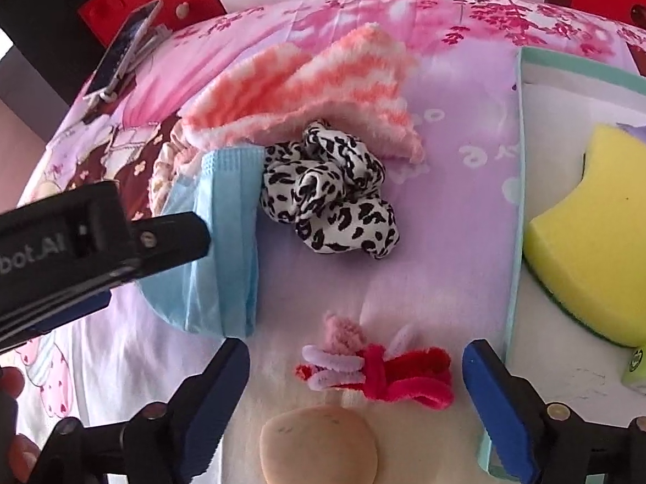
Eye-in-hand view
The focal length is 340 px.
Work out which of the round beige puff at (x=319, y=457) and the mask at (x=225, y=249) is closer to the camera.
Closer: the round beige puff
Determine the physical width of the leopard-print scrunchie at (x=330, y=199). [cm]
5.5cm wide.
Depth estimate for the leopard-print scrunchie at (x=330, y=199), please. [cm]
Depth: 13.5cm.
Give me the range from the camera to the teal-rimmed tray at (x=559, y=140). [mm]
166mm, roughly.
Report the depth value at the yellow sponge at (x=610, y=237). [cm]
Roughly 10.9cm from the viewpoint.
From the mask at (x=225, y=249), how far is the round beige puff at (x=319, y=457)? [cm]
Around 9.7cm, point to point.
